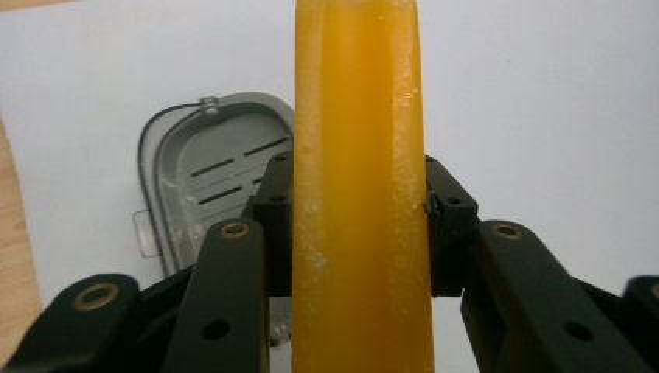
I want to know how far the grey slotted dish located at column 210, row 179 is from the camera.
183 millimetres
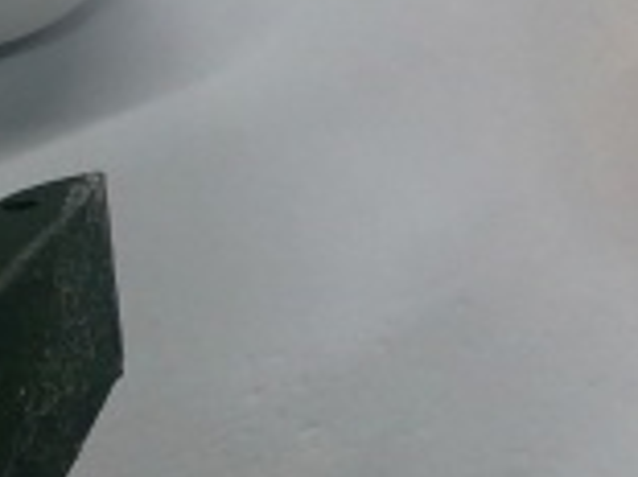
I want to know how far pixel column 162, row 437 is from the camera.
164 millimetres
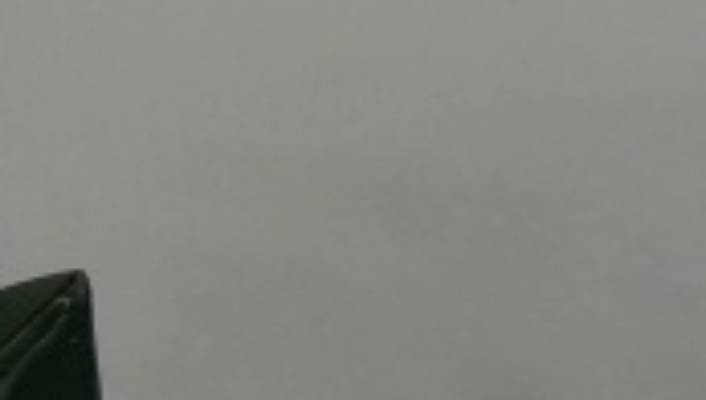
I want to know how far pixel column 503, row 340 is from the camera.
165 millimetres
